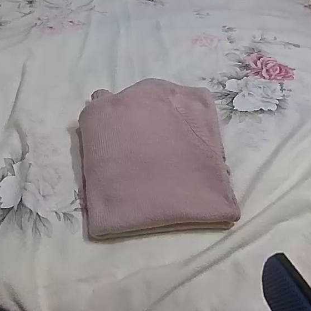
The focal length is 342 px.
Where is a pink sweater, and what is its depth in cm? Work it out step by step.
Position in the image: (155, 161)
Endpoints: (81, 164), (223, 150)
Apparent size = sqrt((223 - 81)**2 + (164 - 150)**2) = 143 px
True size ~ 21.7 cm
Depth = focal length * true size / apparent size = 342 * 21.7 / 143 = 51.9 cm
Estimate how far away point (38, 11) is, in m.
0.836
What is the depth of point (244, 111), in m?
0.624
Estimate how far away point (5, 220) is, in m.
0.440
